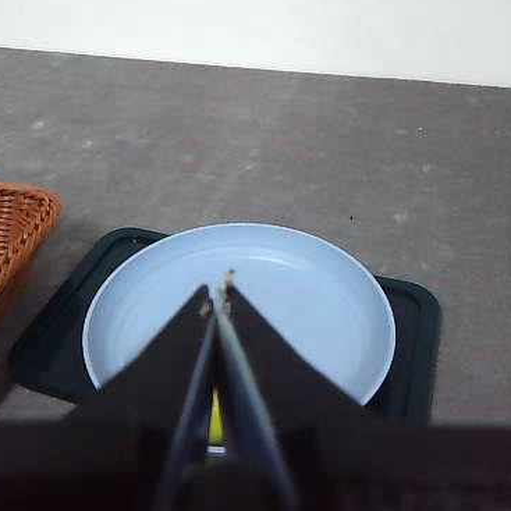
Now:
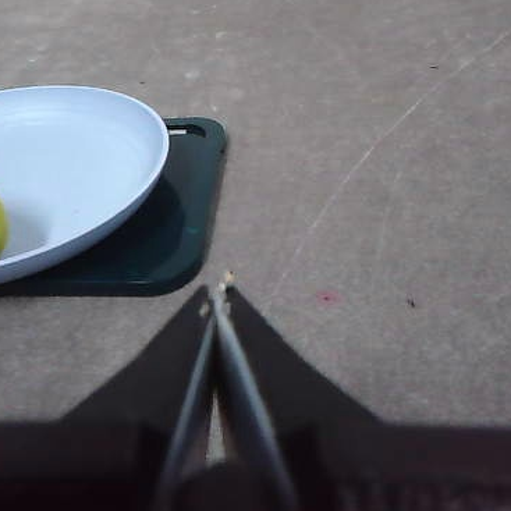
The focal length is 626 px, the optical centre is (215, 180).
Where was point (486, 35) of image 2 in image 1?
out of view
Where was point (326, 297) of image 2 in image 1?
out of view
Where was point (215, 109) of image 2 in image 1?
[425, 268]
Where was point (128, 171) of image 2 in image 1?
[351, 343]
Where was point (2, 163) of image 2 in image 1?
hidden
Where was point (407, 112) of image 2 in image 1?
out of view
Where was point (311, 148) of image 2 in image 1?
out of view
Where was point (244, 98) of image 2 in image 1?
[455, 261]
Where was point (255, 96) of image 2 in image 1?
[466, 261]
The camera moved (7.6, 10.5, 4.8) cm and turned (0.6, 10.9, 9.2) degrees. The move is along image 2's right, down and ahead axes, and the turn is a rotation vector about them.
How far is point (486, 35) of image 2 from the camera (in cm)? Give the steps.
Same point in image 1: out of view, so can't triangulate
Estimated depth: about 50.7 cm
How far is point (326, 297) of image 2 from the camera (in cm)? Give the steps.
Same point in image 1: out of view, so can't triangulate
Estimated depth: about 28.7 cm
